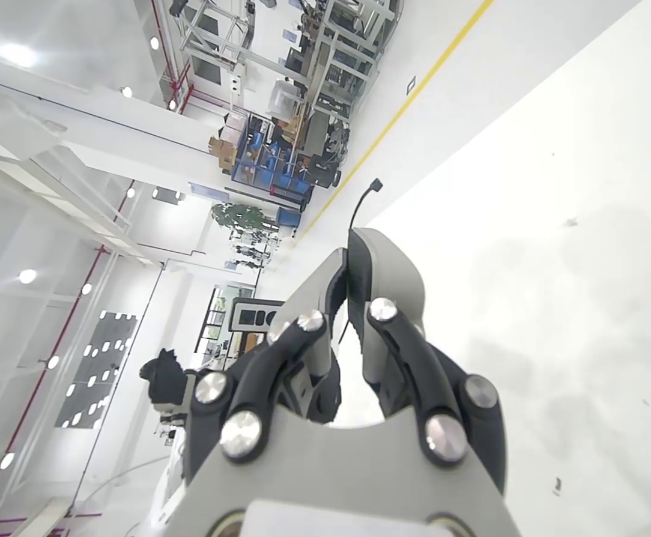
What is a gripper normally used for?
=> A gripper is normally used to grasp, hold and move objects.
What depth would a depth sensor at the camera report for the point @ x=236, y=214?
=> 544.9cm
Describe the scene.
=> A grey and black robot gripper is in front of a large white surface, with a thin black cable by its fingertips. Behind it is a bright indoor workspace, seen sideways, with metal frames, boxes, greenery and ceiling lights. A yellow line runs along the pale floor.
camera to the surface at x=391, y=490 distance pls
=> 5.4cm
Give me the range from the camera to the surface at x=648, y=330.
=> 16.4cm
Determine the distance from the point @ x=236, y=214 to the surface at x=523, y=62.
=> 511.9cm
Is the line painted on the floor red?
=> No, the line on the floor is yellow.
